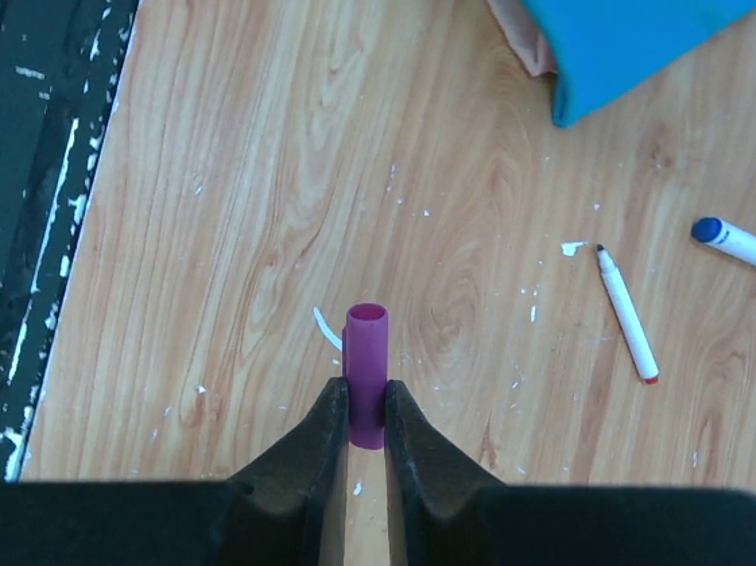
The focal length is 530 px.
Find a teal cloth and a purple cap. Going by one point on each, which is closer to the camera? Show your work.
Teal cloth: pixel (611, 43), depth ~ 24.7 cm
Purple cap: pixel (365, 333), depth ~ 13.4 cm
Comparison: 13.4 < 24.7
Closer: purple cap
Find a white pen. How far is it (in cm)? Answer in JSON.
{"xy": [628, 320], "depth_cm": 28.6}
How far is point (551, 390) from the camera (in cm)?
27.9
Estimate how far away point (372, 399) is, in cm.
14.3
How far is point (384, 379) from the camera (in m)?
0.142
